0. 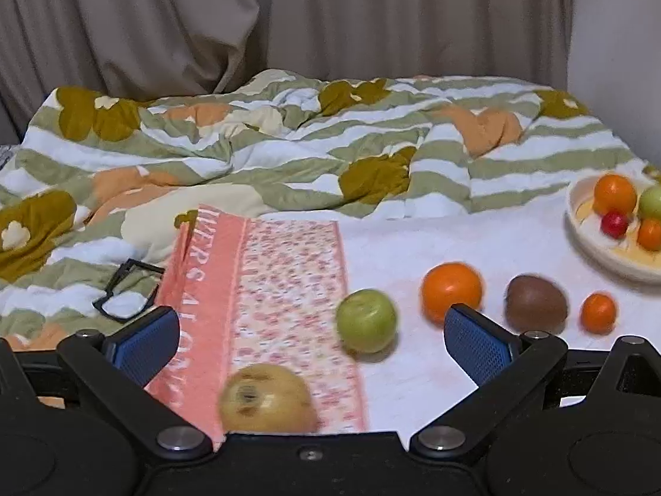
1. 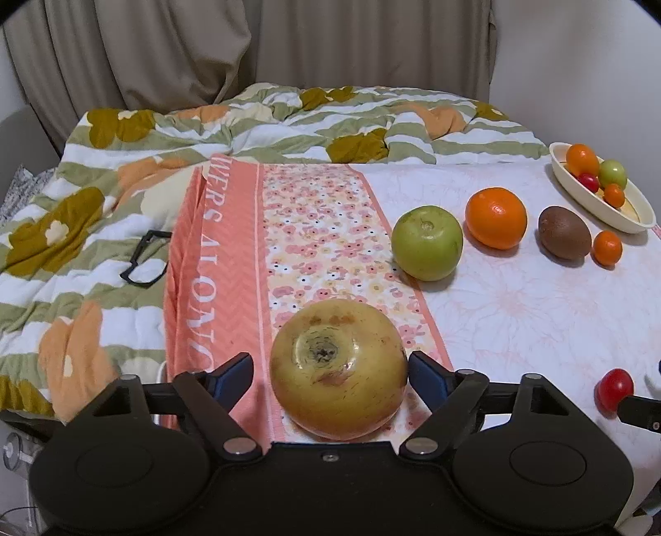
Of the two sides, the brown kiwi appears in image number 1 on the right.
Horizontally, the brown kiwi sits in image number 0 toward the right.
